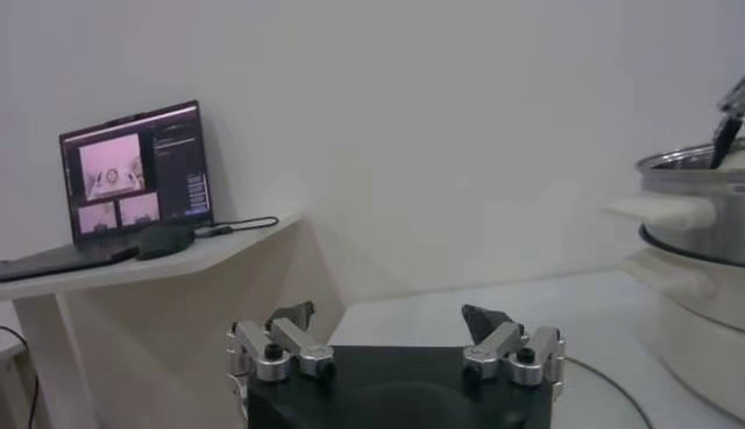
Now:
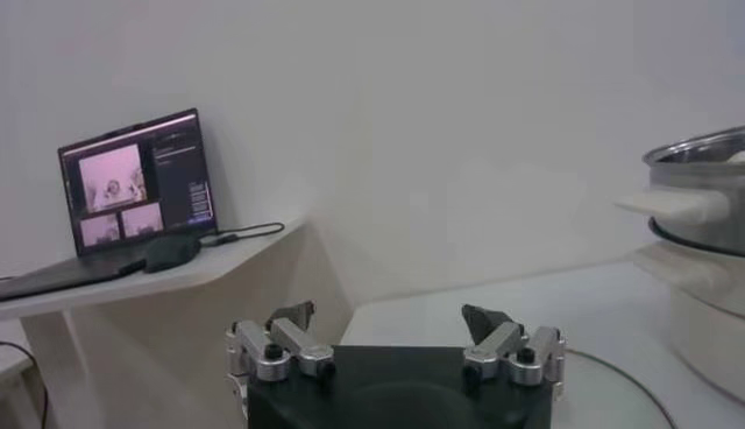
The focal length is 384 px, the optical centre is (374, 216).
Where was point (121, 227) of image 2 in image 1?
[118, 216]
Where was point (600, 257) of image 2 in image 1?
[593, 263]
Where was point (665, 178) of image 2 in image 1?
[655, 185]
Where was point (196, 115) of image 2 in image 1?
[197, 108]
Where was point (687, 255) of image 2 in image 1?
[674, 262]
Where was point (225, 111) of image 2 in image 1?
[226, 104]
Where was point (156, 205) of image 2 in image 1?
[154, 195]
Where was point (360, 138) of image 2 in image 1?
[359, 136]
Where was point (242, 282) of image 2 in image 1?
[236, 275]
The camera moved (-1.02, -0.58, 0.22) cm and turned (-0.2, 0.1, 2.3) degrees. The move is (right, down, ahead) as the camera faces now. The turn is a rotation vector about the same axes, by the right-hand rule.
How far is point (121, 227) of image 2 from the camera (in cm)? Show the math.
Match in image 1: (118, 216)
Lens distortion: small
Without the rotation = (118, 216) rotated by (0.2, -0.1, -2.3) degrees = (117, 225)
Disparity in x = 117 - 121 = -4 px, too small to triangulate
Estimated depth ≈ 80.1 cm
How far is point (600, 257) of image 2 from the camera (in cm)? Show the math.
Match in image 1: (593, 263)
Lens distortion: small
Without the rotation = (593, 263) rotated by (0.2, -0.1, -2.3) degrees = (594, 253)
Disparity in x = 594 - 600 = -6 px, too small to triangulate
Estimated depth ≈ 69.0 cm
